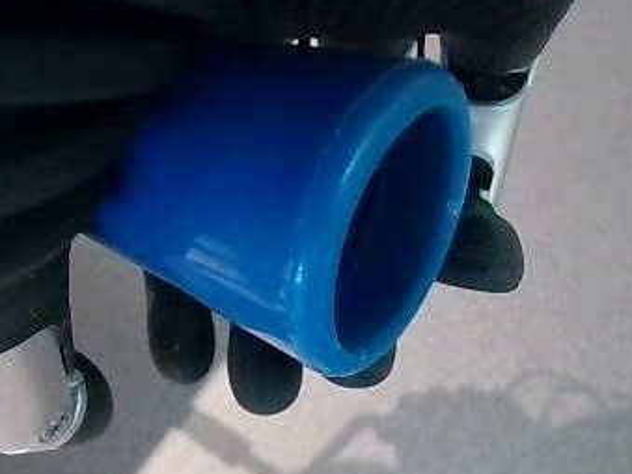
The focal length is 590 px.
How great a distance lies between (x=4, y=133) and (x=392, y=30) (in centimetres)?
6.2

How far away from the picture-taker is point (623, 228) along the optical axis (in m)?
0.493

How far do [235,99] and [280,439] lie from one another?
1.276 ft

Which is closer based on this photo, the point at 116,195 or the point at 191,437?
the point at 116,195

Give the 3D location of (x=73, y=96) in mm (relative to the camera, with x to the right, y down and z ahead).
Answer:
(-25, -14, 63)

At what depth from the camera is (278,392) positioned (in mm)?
130

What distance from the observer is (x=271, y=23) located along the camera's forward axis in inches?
3.76

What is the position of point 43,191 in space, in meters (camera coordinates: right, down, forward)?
(-0.031, -0.005, 0.068)

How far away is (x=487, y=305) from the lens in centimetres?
47.1

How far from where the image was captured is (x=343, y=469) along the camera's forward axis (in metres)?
0.406

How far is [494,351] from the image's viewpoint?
443 millimetres

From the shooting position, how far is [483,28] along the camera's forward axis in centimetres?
10.3

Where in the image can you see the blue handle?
(297,206)

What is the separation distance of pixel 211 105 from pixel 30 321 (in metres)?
0.042

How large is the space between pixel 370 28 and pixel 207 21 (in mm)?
39

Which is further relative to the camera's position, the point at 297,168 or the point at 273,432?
the point at 273,432

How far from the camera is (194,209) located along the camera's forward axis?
0.078 meters

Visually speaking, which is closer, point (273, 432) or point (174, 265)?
point (174, 265)
